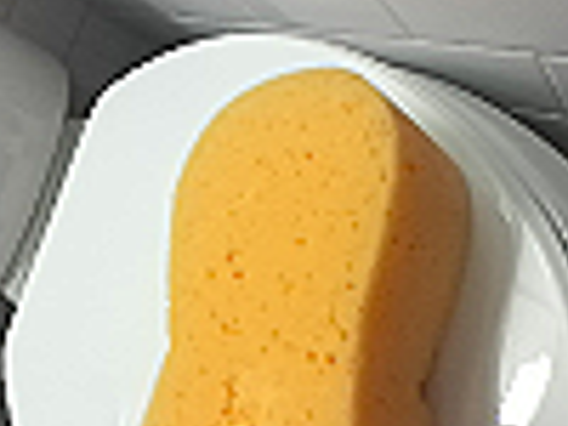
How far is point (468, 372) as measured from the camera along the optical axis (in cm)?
18.6

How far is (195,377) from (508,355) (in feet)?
0.392

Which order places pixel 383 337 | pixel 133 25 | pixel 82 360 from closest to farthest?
pixel 383 337 → pixel 82 360 → pixel 133 25

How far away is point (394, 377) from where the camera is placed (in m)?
0.166

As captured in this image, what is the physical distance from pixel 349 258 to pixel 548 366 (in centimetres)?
8.5

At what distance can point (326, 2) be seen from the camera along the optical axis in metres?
0.331

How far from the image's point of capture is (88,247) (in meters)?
0.463

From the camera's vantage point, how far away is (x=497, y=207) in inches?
7.72

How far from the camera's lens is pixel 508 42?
10.30 inches

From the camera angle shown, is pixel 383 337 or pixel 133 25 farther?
pixel 133 25

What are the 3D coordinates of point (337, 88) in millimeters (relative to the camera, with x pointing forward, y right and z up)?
(187, 21, 47)

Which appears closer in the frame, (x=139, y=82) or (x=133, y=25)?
(x=139, y=82)

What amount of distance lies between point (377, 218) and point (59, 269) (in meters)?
0.388

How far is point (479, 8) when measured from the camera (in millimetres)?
247

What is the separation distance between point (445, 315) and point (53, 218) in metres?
0.399

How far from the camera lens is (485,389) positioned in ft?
0.592

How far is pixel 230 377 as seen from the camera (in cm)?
18.0

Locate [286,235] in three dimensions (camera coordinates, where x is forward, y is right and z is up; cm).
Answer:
(18.2, 0.1, -0.8)

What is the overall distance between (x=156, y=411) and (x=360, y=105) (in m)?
0.143

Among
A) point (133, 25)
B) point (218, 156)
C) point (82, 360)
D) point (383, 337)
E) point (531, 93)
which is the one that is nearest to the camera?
point (383, 337)

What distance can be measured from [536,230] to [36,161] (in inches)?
20.66

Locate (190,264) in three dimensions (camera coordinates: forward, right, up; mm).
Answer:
(212, -39, -22)

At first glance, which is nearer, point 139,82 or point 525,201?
point 525,201
